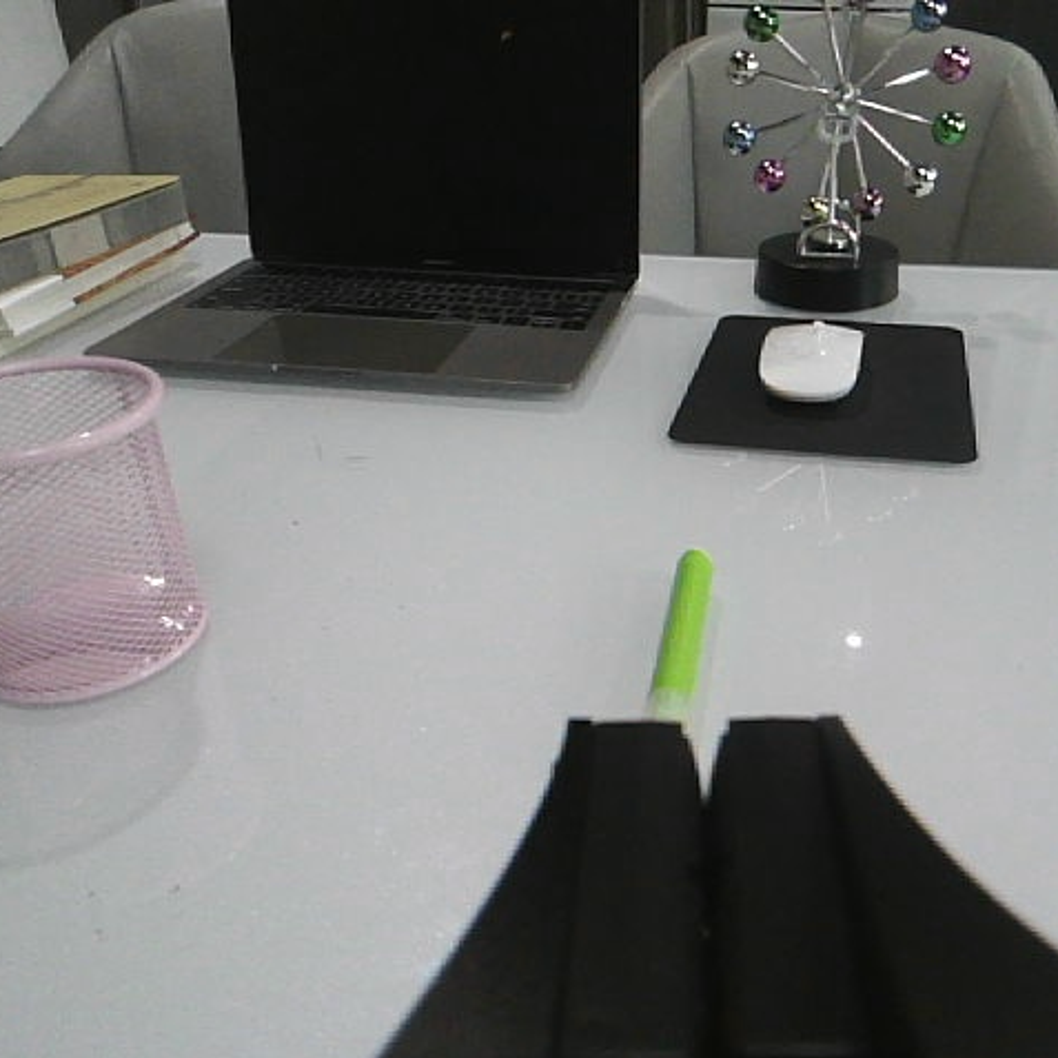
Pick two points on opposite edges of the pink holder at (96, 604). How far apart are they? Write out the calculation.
Physical size ≈ 12.7 cm
Edges: (95, 358), (95, 695)
Size in pixels = 695 − 358 = 337 px
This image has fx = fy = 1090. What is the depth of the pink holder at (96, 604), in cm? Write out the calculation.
Distance = focal length × physical size ÷ size in pixels = 1090 × 12.7 ÷ 337 = 41.1 cm
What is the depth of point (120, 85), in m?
1.154
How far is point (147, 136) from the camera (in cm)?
116.8
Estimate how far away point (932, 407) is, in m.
0.626
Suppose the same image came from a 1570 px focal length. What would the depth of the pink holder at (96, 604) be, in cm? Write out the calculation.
Distance = focal length × physical size ÷ size in pixels = 1570 × 12.7 ÷ 337 = 59.2 cm
